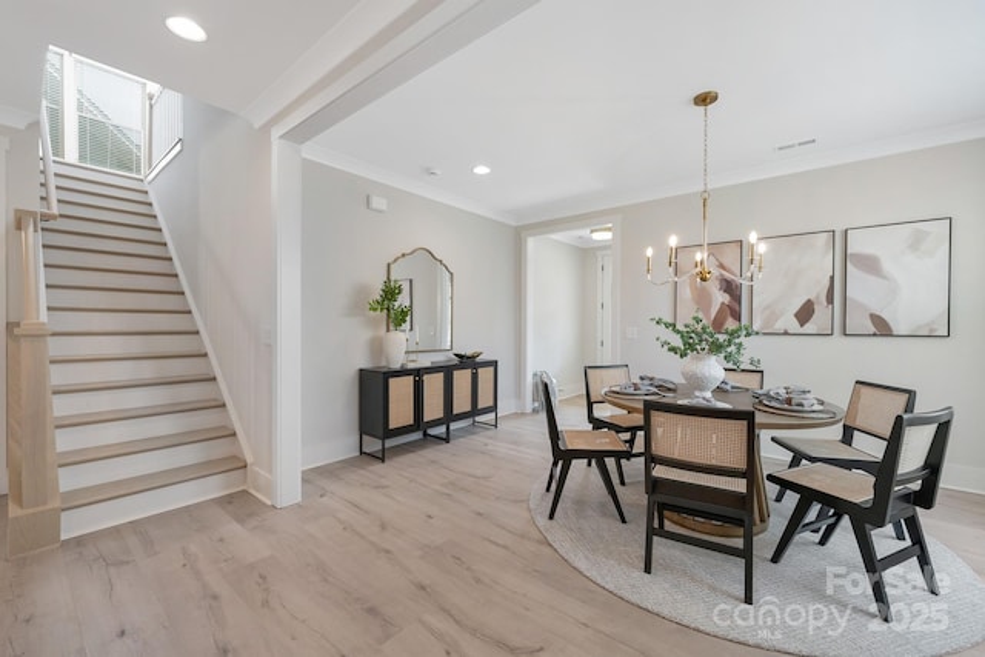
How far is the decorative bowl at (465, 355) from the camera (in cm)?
471.1
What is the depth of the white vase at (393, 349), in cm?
392.6
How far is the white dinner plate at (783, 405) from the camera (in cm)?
237.1
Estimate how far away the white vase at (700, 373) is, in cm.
259.4
